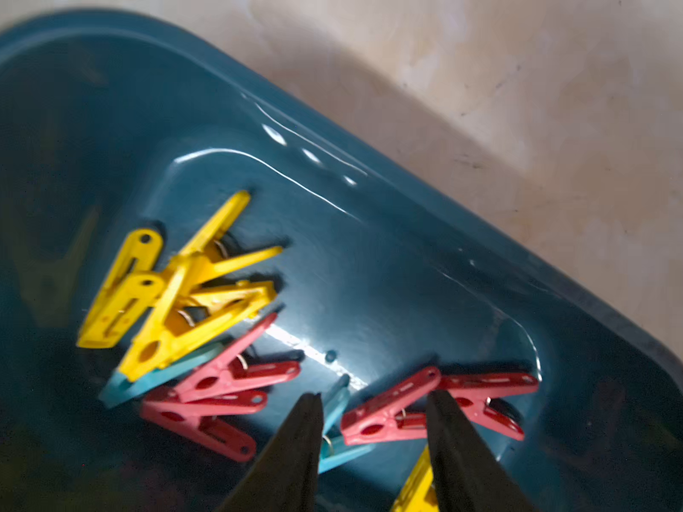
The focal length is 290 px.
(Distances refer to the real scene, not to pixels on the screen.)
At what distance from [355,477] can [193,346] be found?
107 millimetres

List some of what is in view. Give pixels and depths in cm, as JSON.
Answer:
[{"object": "red peg", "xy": [383, 417], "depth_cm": 14.1}]

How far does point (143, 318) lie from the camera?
14.3cm

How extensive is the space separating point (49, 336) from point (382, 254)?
149mm

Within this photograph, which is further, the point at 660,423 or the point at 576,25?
the point at 576,25

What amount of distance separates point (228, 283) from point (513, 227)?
0.478 ft

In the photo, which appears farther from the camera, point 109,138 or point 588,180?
point 588,180

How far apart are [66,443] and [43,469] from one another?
1.0cm

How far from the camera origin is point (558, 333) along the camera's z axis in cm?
13.4

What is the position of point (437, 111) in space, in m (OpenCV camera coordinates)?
(0.047, -0.066, 0.136)

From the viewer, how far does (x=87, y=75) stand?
8.7cm

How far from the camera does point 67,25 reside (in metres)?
0.074

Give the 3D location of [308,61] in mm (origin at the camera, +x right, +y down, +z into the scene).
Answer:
(-15, -85, 136)

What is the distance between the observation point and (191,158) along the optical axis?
5.49 inches

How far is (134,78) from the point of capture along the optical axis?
0.091 metres

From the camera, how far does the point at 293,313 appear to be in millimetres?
148

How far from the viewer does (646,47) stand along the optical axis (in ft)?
0.416
